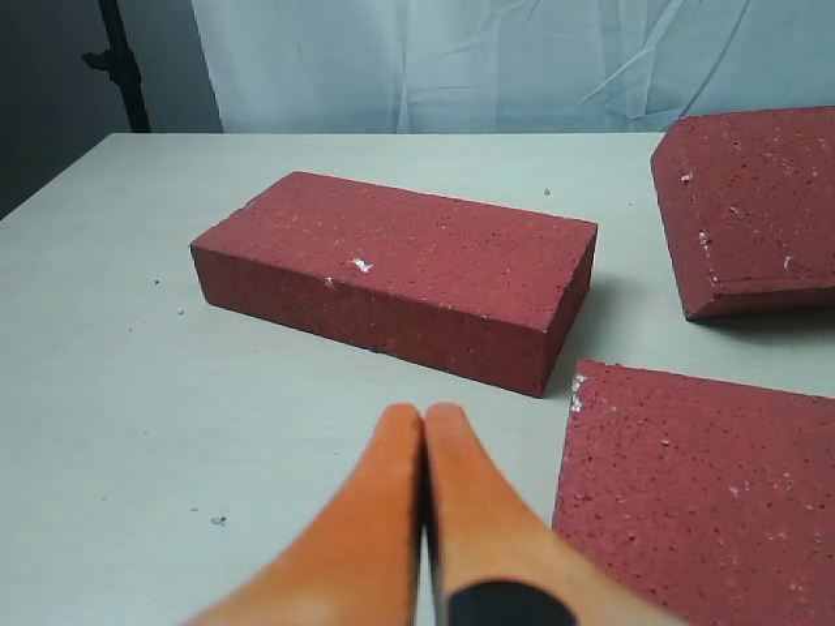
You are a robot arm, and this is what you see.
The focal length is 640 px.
The remaining forward travel before the fingers are even with the brick near <462, 287> is 0.239 meters.
To center on the brick near <462, 287>, the arm must translate right.
